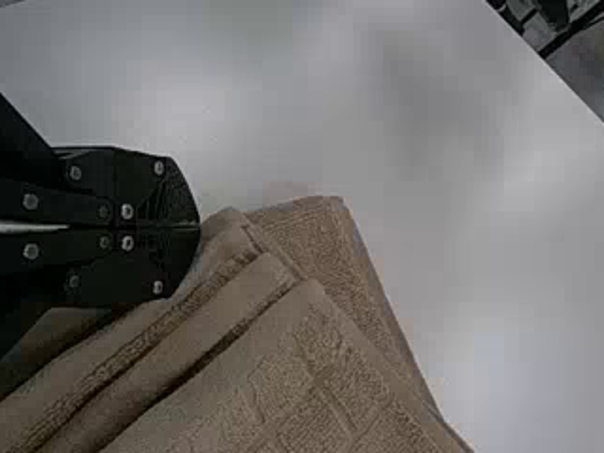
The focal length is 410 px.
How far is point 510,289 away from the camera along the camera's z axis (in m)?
0.32

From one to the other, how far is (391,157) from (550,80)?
0.38 meters

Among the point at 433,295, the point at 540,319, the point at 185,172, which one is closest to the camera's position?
the point at 185,172

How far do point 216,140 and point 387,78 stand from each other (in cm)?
18.7

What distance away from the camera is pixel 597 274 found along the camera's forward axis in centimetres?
38.3

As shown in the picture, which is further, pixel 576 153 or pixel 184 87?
pixel 576 153

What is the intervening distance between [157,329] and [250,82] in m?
0.18

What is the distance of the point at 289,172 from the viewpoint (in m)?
0.27

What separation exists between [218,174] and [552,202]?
34.3 centimetres

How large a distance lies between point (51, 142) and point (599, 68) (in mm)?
4202

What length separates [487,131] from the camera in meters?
0.40

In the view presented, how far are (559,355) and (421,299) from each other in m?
0.14

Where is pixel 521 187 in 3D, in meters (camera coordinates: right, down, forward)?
(0.217, -0.038, 0.386)

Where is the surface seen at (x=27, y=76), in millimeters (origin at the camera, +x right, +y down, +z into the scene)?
(-141, -78, 222)

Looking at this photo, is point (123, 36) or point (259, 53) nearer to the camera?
point (123, 36)

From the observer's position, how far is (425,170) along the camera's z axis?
332mm

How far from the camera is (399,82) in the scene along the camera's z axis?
36.9cm

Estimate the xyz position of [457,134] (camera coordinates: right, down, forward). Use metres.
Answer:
(0.147, -0.086, 0.375)

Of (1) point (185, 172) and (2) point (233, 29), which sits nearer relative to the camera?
(1) point (185, 172)

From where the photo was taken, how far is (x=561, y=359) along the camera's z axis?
1.011 ft

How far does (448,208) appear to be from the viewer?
32.4 cm

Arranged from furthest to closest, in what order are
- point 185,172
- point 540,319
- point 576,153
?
point 576,153, point 540,319, point 185,172

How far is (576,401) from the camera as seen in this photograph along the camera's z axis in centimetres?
29.6
